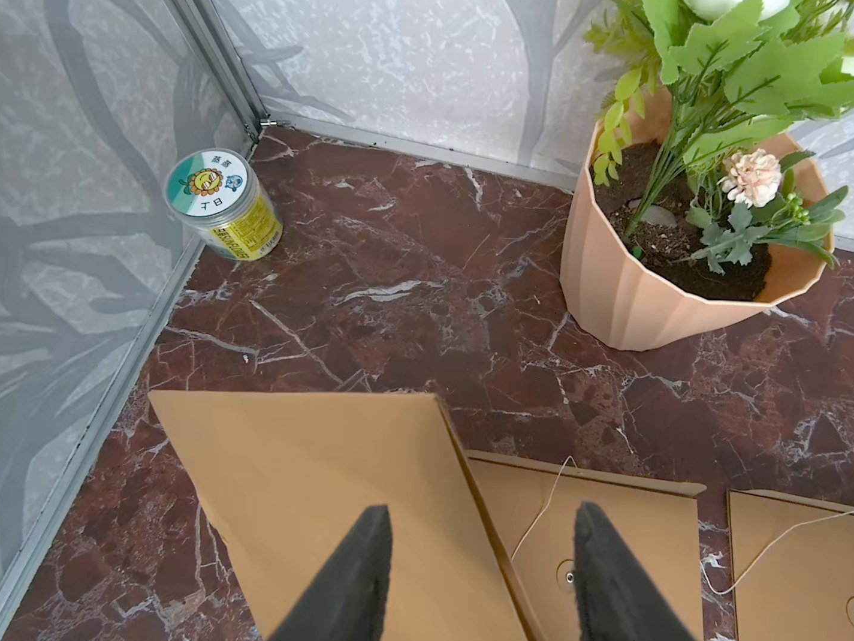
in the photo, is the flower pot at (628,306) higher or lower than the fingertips higher
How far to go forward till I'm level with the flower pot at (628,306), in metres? 0.233
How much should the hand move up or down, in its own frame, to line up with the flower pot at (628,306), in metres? down 0.069
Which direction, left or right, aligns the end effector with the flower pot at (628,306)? right
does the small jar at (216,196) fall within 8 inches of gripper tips no
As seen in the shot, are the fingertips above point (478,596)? yes
